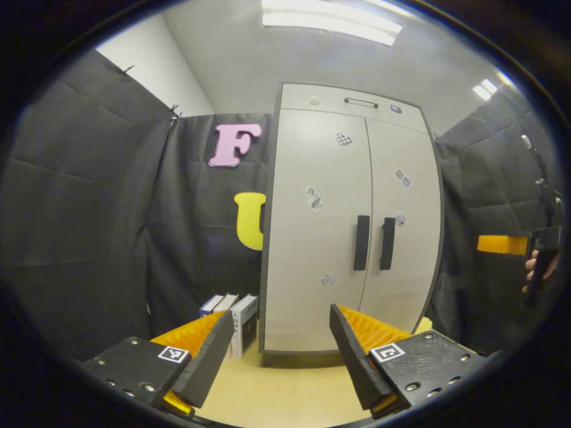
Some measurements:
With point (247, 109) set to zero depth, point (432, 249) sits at -1841 millimeters.
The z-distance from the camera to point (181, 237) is 931 millimeters.
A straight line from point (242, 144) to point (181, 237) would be 716 millimeters long.
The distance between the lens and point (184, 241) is 932 millimeters.
